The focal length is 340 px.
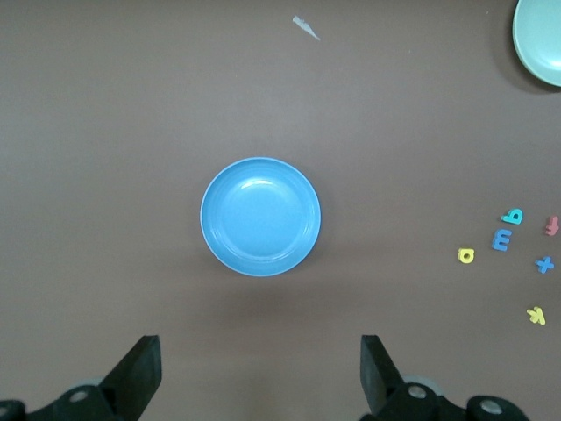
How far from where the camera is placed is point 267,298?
0.599 meters

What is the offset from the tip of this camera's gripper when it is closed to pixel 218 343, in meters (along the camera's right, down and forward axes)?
(-0.105, 0.169, 0.443)

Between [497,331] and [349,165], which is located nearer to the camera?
[349,165]

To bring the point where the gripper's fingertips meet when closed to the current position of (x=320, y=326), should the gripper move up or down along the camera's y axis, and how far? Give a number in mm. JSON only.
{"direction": "down", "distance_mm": 138}

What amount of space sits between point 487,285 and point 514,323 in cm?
8.9

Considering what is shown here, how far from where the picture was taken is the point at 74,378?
24.10 inches

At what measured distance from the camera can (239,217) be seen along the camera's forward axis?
0.576 metres

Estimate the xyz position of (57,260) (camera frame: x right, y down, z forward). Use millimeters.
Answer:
(-393, 79, 586)

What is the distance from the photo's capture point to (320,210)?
1.906 feet

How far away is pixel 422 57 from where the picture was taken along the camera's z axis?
552 millimetres

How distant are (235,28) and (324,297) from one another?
474 mm

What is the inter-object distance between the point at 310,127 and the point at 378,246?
23.3 cm

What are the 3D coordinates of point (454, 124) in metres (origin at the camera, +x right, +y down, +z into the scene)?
(0.287, -0.151, 0.566)

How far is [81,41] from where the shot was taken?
54.3 cm

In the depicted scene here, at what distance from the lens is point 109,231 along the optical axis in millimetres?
581

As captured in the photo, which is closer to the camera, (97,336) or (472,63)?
(472,63)

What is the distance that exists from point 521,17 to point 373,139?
0.292 meters

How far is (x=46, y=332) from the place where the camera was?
602mm

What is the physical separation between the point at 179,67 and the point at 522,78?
22.32 inches

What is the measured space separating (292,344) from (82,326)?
0.376m

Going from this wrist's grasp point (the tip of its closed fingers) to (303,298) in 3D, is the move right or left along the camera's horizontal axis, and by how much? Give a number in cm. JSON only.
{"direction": "right", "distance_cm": 4.6}

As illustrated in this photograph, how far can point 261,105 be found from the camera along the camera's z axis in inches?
22.01

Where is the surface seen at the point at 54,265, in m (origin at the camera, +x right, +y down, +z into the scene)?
(-0.398, 0.089, 0.587)

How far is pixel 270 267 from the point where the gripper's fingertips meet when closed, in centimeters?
41.0

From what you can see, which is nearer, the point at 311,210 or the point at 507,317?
the point at 311,210
